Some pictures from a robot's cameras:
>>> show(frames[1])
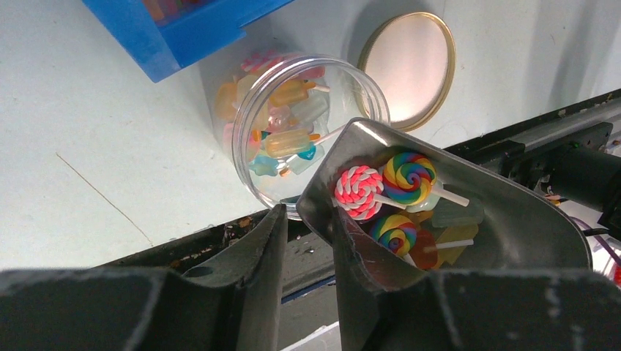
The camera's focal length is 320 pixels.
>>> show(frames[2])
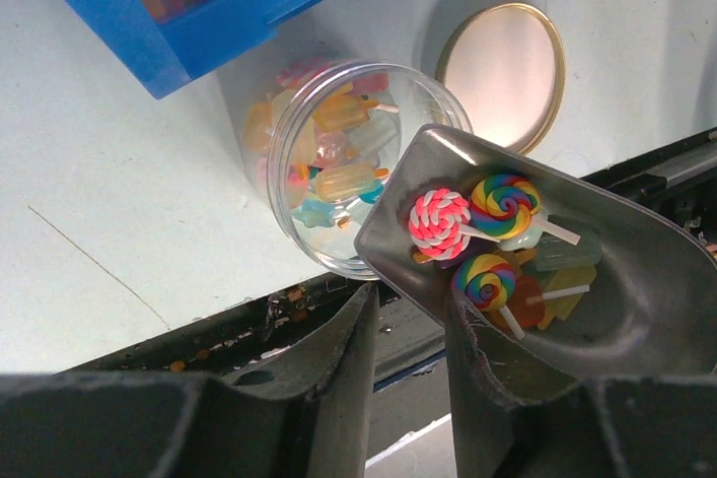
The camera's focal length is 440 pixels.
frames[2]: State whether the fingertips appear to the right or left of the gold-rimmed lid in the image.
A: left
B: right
A
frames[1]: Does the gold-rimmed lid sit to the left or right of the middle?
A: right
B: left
A
